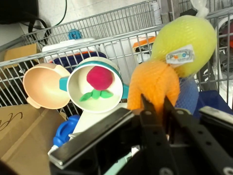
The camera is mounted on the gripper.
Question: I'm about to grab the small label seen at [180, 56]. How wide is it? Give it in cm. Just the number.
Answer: 1.5

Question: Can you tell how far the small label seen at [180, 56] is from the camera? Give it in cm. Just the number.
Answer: 16.7

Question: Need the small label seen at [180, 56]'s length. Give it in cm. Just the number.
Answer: 2.6

